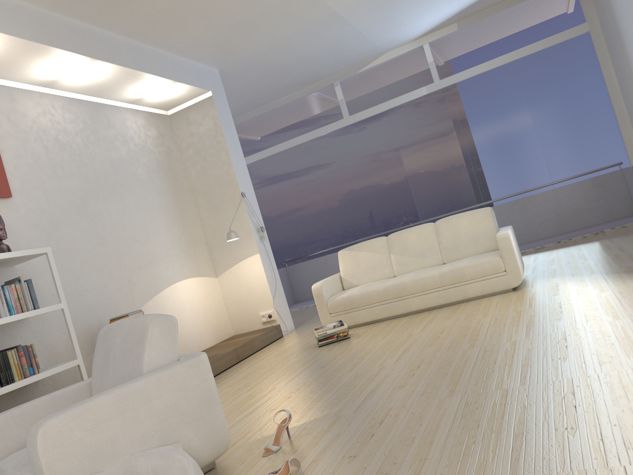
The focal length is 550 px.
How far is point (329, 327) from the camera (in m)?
5.478
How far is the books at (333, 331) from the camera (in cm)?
549.0
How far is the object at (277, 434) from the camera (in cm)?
285.8
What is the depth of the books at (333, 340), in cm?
548.8
